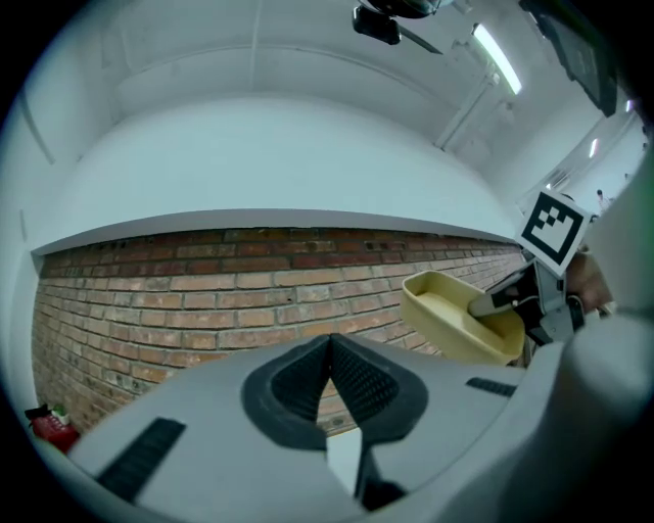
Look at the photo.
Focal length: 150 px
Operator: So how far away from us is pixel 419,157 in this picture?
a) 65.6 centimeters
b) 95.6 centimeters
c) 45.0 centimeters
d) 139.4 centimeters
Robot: b
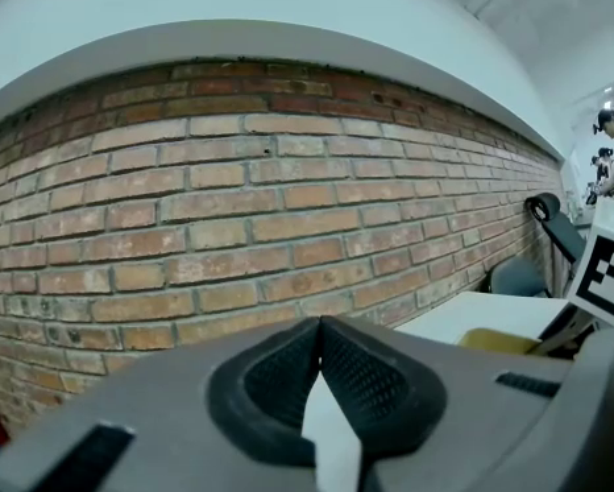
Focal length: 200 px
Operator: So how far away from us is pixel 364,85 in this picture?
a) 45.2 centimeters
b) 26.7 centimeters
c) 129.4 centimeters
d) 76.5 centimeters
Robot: a
